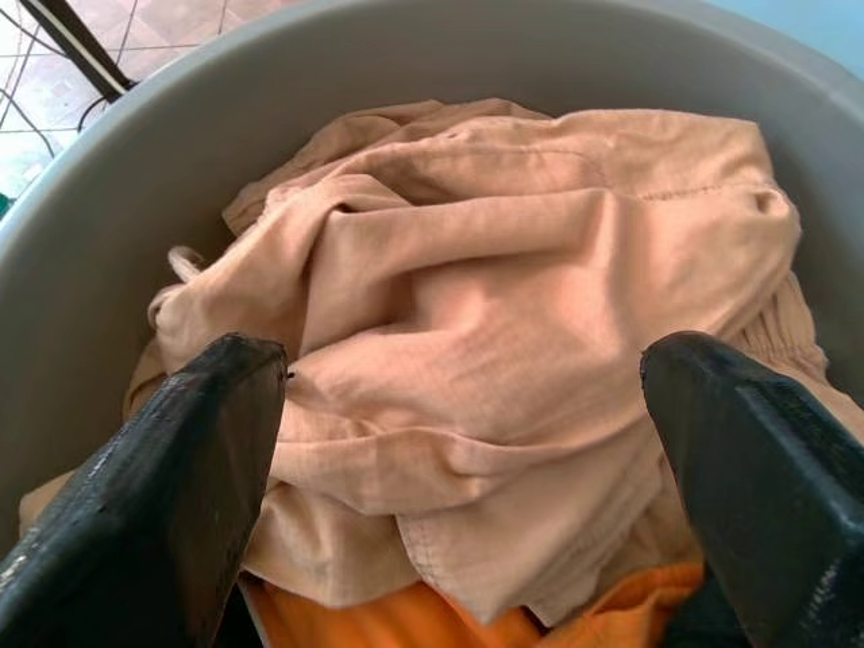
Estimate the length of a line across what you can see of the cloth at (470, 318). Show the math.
True span ≈ 19.9 cm
Edges: (364, 112), (608, 587)
Span in pixels = √((608 − 364)² + (587 − 112)²) = 534 px
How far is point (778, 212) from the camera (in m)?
0.157
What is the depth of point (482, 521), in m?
0.147
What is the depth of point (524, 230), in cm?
15.1
